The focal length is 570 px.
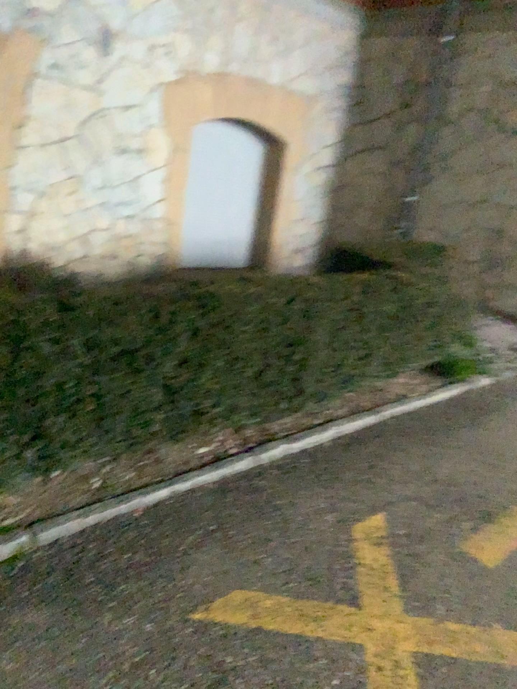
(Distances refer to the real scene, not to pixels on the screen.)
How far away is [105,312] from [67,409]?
1.21ft

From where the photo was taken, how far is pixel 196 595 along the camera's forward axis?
188cm

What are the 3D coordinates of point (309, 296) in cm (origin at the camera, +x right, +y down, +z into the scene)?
(25, -20, 272)

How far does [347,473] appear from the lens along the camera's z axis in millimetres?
2736

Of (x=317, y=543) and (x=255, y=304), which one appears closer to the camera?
(x=317, y=543)

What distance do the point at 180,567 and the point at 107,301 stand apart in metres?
1.00

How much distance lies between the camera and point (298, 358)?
2.71 metres

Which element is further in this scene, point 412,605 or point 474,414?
point 474,414

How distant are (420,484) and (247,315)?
118 centimetres

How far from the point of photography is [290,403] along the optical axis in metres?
2.75

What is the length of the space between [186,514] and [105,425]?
0.49m

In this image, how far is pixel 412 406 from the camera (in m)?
3.56

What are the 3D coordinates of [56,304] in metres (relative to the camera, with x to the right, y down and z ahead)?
(-0.72, -0.12, 2.05)

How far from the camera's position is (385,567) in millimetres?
2139

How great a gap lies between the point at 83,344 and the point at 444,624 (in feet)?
5.10

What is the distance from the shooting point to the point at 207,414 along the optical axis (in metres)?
2.43

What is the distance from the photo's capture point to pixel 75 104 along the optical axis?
15.4 feet

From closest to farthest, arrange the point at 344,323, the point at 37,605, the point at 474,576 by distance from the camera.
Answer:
the point at 37,605
the point at 474,576
the point at 344,323

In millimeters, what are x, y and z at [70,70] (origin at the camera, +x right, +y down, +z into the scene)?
(-1519, -2164, 4613)

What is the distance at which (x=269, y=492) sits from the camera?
2490mm

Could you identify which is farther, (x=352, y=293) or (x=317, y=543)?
(x=352, y=293)

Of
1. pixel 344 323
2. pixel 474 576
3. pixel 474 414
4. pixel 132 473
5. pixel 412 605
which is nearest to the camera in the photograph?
pixel 412 605

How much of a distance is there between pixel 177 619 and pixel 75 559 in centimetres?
43
